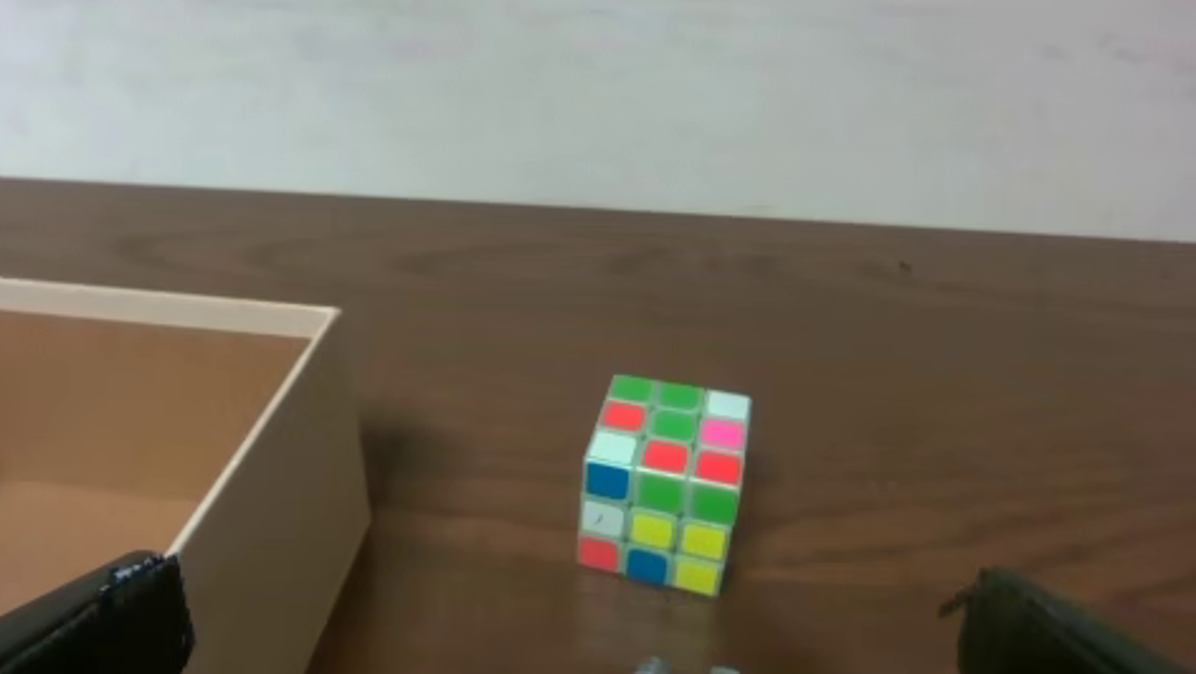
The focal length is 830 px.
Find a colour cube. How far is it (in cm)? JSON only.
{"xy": [662, 467], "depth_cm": 28.4}
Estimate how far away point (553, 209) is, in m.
0.622
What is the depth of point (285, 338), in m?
0.290
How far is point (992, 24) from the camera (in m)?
0.538
